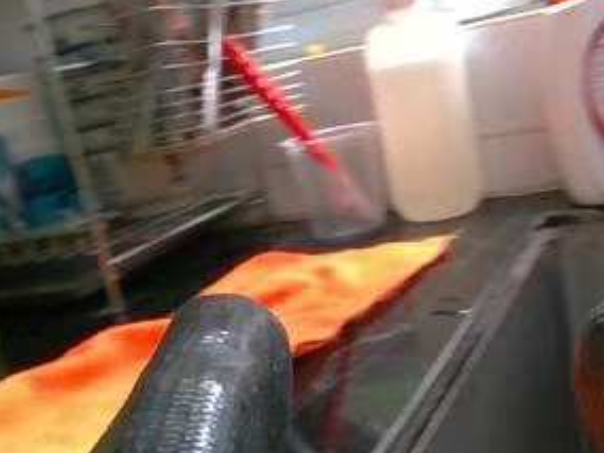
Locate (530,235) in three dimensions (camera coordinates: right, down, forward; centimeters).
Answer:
(14.2, 0.6, 52.0)

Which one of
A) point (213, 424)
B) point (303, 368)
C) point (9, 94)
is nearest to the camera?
point (213, 424)

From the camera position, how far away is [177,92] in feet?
1.772

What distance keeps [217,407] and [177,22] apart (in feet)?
1.616

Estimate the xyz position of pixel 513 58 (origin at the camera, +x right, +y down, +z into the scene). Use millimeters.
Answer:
(150, -118, 599)

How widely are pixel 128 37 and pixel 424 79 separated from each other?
0.194 m

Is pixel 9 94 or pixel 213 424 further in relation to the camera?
pixel 9 94

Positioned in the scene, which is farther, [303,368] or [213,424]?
[303,368]

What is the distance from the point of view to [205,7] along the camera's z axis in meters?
0.546

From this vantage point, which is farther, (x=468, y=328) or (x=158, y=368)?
(x=468, y=328)

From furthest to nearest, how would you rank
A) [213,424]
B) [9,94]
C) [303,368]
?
[9,94]
[303,368]
[213,424]

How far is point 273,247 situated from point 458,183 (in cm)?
14.0

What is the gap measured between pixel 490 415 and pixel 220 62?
287mm

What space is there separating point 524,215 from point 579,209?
1.43 inches

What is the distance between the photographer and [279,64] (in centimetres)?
63.9

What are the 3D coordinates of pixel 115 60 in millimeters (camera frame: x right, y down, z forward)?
(-114, -102, 547)

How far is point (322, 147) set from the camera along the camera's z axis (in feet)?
1.949

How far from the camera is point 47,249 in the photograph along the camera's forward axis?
1.880 ft

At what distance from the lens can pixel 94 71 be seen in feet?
1.823

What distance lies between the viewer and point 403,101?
1.932 feet

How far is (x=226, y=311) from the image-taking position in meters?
0.094

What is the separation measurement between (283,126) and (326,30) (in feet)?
0.431

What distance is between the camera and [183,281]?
56.2 cm
